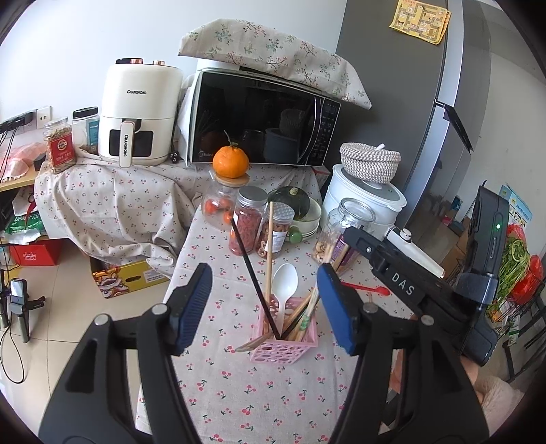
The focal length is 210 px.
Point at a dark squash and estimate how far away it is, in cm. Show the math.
Location: (292, 196)
Opposite edges: (276, 189), (308, 211)
Span in the image = √((308 - 276)² + (211 - 189)²) = 39 px
Real span ≈ 9.7 cm
Depth = focal length · real span / span in the image = 210 · 9.7 / 39 = 52.2 cm
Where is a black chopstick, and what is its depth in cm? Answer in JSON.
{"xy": [272, 322], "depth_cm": 24.3}
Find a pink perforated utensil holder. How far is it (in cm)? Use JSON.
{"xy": [273, 352], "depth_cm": 24.3}
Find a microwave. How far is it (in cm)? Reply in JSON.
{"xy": [279, 121], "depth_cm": 55.1}
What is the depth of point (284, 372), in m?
0.258
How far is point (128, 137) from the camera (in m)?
0.395
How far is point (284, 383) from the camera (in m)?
0.241
